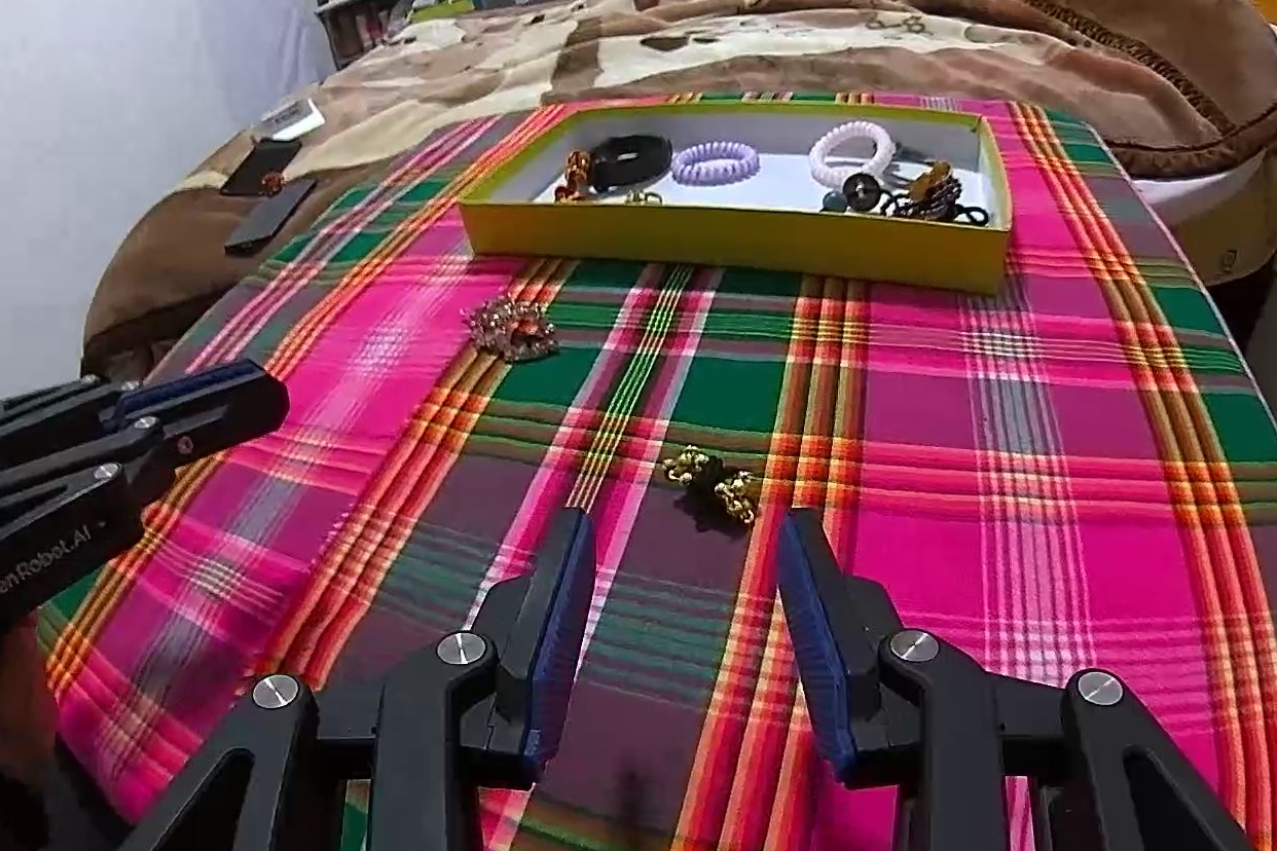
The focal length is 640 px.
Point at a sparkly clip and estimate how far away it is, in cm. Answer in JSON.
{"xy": [717, 488], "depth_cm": 18.9}
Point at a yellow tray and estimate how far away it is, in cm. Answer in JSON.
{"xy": [768, 219], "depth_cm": 27.1}
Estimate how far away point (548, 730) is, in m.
0.074
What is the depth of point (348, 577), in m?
0.188
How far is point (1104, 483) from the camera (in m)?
0.175
